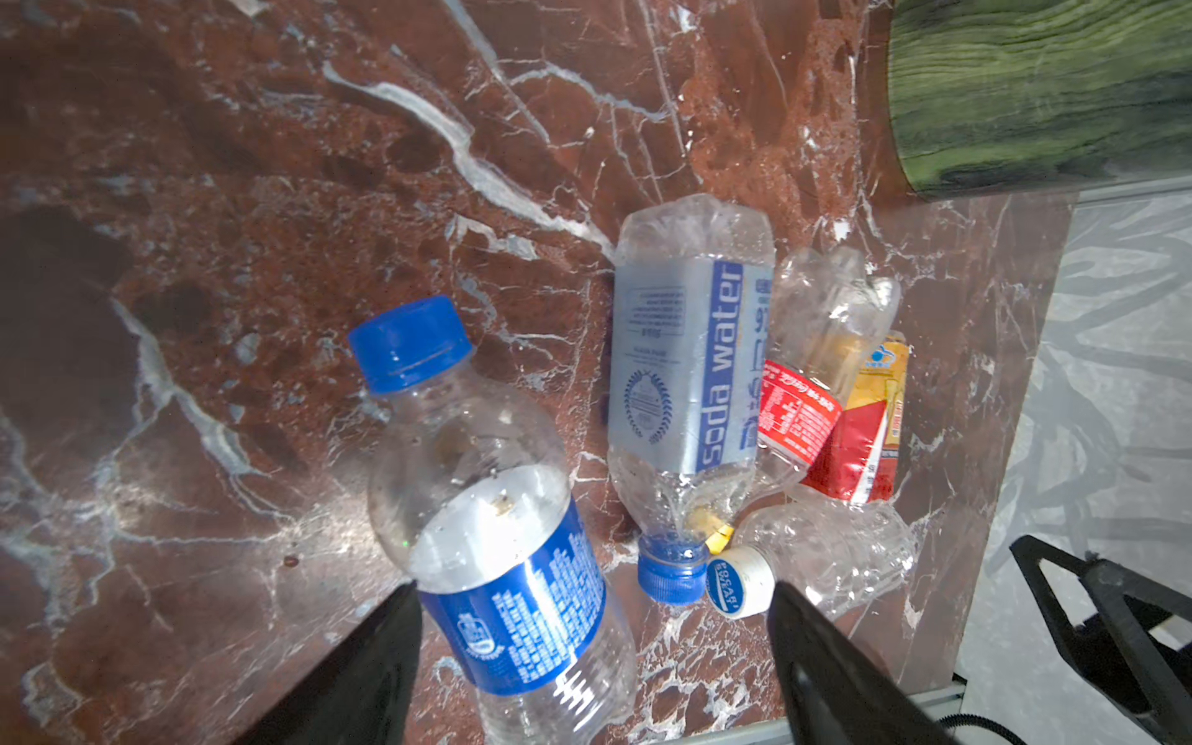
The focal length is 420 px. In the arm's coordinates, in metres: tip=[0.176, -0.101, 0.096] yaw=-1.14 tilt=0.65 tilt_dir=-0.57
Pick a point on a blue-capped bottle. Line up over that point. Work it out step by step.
Blue-capped bottle: pixel (474, 516)
Where the gripper would land: (528, 546)
Offset right in the image ≈ -0.016 m
Offset up in the image ≈ 0.013 m
Image right, in the arm's axes = (cos(yaw), sin(yaw)) = (cos(-1.14), sin(-1.14)) = (0.418, -0.909)
Image up, in the arm's axes = (-sin(yaw), cos(yaw)) = (0.909, 0.418)
Move = offset right · image right + offset up · image up = -0.016 · (0.418, -0.909) + 0.013 · (0.909, 0.418) = (0.005, 0.020) m
Target = tip + move = (0.176, -0.101) + (0.005, 0.020) = (0.181, -0.081) m
Length of the move = √(0.005² + 0.020²) = 0.021 m
Lined up before the move (within 0.02 m)? 0.021 ≥ 0.02, so no
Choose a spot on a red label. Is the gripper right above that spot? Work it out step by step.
Red label: pixel (801, 410)
Where the gripper would land: (528, 546)
Offset right in the image ≈ 0.141 m
Offset up in the image ≈ 0.020 m
Image right, in the arm's axes = (cos(yaw), sin(yaw)) = (cos(-1.14), sin(-1.14)) = (0.418, -0.909)
Image up, in the arm's axes = (-sin(yaw), cos(yaw)) = (0.909, 0.418)
Move = offset right · image right + offset up · image up = 0.141 · (0.418, -0.909) + 0.020 · (0.909, 0.418) = (0.077, -0.120) m
Target = tip + move = (0.176, -0.101) + (0.077, -0.120) = (0.253, -0.221) m
Length of the move = √(0.077² + (-0.120)²) = 0.143 m
Lined up (within 0.02 m)? 0.143 ≥ 0.02, so no
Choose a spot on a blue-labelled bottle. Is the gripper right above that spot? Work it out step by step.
Blue-labelled bottle: pixel (693, 259)
Where the gripper would land: (528, 546)
Offset right in the image ≈ 0.069 m
Offset up in the image ≈ 0.081 m
Image right, in the arm's axes = (cos(yaw), sin(yaw)) = (cos(-1.14), sin(-1.14)) = (0.418, -0.909)
Image up, in the arm's axes = (-sin(yaw), cos(yaw)) = (0.909, 0.418)
Move = offset right · image right + offset up · image up = 0.069 · (0.418, -0.909) + 0.081 · (0.909, 0.418) = (0.102, -0.029) m
Target = tip + move = (0.176, -0.101) + (0.102, -0.029) = (0.278, -0.130) m
Length of the move = √(0.102² + (-0.029)²) = 0.106 m
Lined up (within 0.02 m)? 0.106 ≥ 0.02, so no
